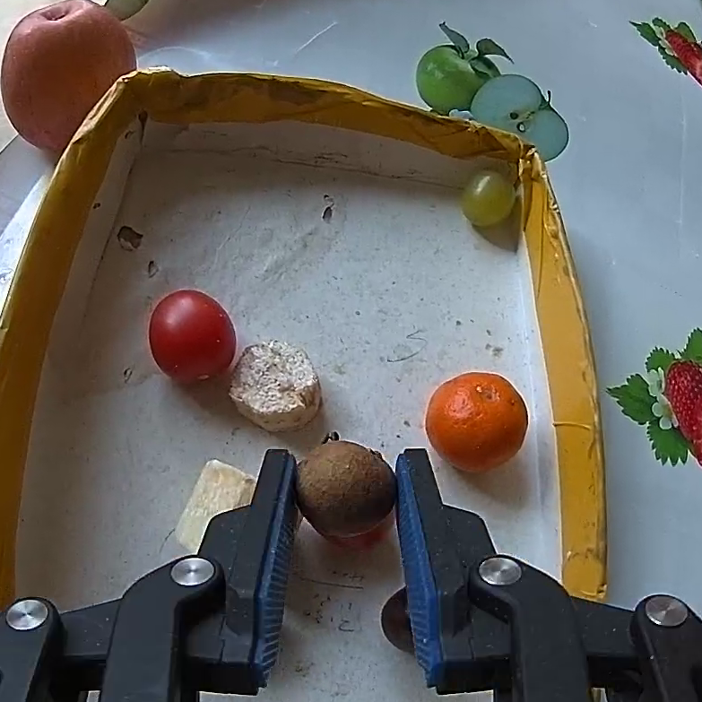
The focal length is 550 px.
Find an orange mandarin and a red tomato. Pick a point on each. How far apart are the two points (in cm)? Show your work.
Orange mandarin: at (477, 422), depth ~ 17.5 cm
Red tomato: at (193, 333), depth ~ 17.8 cm
Difference in the image plane ~ 9.8 cm
Depth difference = 17.8 - 17.5 = 0.3 cm
Distance = sqrt(difference in the image plane**2 + depth difference**2) = sqrt(9.8**2 + 0.3**2) = 9.8 cm
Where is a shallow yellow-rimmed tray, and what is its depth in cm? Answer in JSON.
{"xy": [568, 308], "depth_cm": 19.4}
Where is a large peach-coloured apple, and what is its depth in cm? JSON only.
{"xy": [67, 69], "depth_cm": 19.9}
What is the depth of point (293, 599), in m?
0.167
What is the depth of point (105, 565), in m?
0.161
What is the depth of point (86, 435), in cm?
17.9
